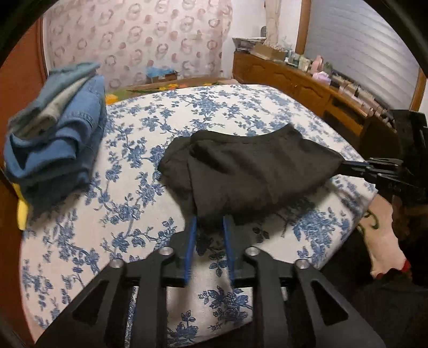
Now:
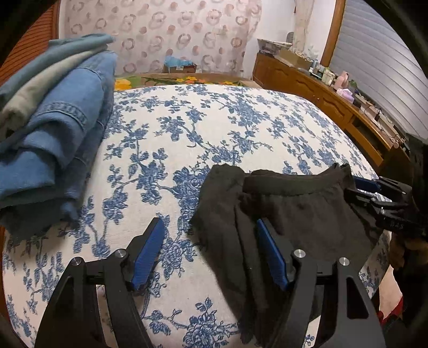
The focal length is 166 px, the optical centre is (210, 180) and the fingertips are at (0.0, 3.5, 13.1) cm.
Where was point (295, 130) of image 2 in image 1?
[249, 111]
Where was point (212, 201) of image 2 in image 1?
[170, 157]
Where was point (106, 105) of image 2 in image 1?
[102, 115]
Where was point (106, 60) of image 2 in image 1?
[97, 82]
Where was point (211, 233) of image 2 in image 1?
[171, 176]
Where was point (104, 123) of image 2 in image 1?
[102, 127]
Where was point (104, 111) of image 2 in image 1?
[101, 119]
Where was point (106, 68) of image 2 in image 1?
[99, 89]
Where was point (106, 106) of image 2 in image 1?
[102, 115]
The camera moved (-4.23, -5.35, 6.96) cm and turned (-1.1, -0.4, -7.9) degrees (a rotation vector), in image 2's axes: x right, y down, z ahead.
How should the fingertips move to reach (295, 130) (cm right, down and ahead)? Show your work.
Match in image 1: (249, 111)
Lens distortion: too large to triangulate
Estimated depth ≈ 25.3 cm
Right of the camera ≈ 14.9 cm
Down from the camera ≈ -8.8 cm
From the fingertips = (right, down, depth) - fingertips = (14.9, -8.8, 25.3) - (0.0, 3.5, 13.1) = (14.9, -12.3, 12.2) cm
Between the fingers? no
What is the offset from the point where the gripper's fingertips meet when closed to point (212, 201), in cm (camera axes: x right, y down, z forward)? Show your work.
Match in image 1: (170, 157)
Lens distortion: small
Corrected for the turn = (170, 157) rotated by (1.1, 0.4, 7.9) degrees = (175, 149)
Shift in y = 149 - 201 = -52 px
Pixels from centre = 149 - 180 = -31 px
Depth = (focal length * move down - pixels from centre * move ahead) / shift = (166 * (-5.35) - (-31) * 6.96) / (-52) = (-888.1 - (-215.76)) / (-52) = -672.34 / (-52) = 12.9 cm
Right of the camera = (x - centre x) * depth / focal length = (212 - 210) * 12.9 / 166 = 0.2 cm
Down from the camera = (y - centre y) * depth / focal length = (201 - 180) * 12.9 / 166 = 1.6 cm
From the fingertips = (right, down, depth) - fingertips = (0.2, 1.6, 12.9) - (0.0, 3.5, 13.1) = (0.2, -1.9, -0.2) cm
Between the fingers? no
